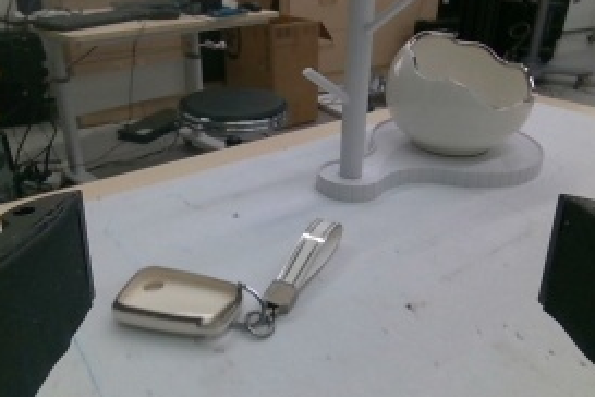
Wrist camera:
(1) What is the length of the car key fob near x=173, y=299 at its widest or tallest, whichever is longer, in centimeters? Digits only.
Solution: 6.9
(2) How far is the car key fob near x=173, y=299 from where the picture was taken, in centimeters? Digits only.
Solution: 26.5
